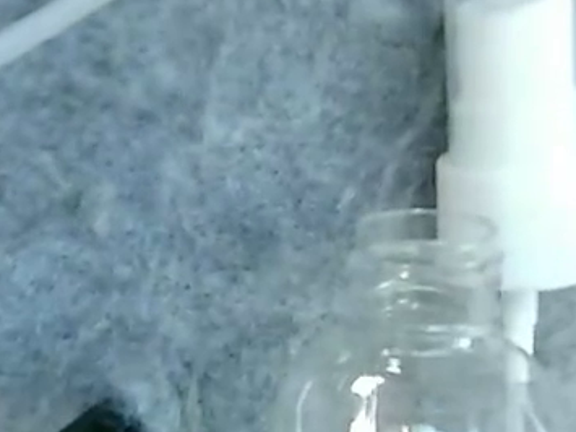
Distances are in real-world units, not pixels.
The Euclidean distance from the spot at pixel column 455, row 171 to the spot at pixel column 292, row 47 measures 2.8 centimeters.
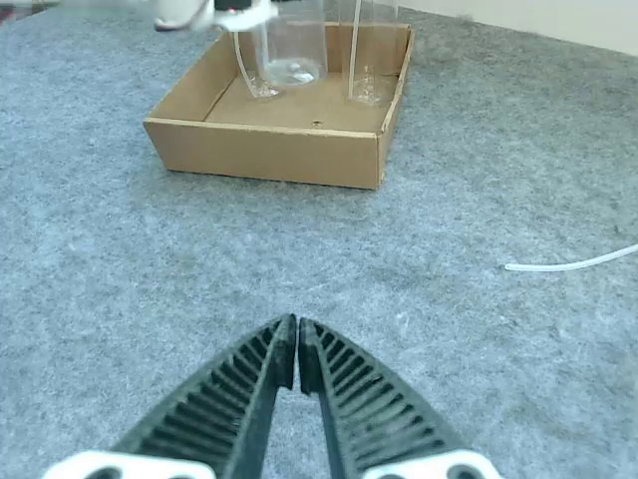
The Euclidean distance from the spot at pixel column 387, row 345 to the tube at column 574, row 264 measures 10.9 centimeters.
